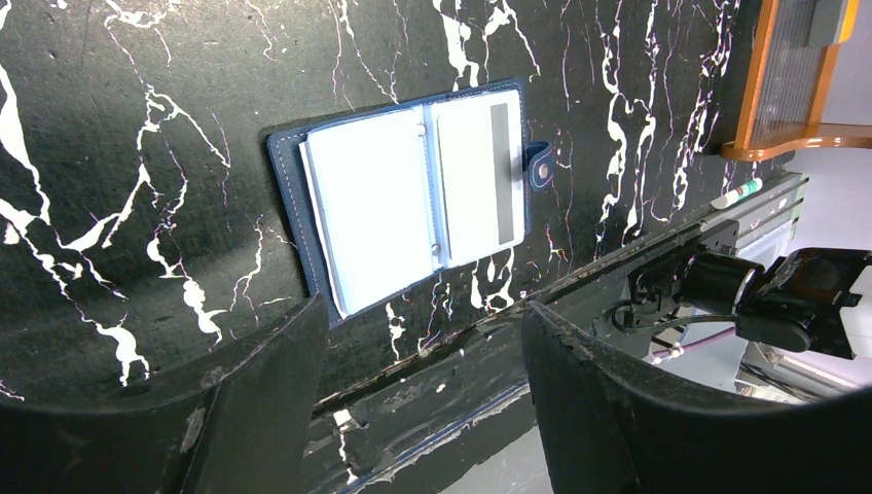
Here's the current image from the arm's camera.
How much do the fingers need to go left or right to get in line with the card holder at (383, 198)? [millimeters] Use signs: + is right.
-21
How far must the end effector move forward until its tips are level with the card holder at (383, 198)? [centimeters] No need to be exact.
9
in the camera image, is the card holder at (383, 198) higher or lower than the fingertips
higher
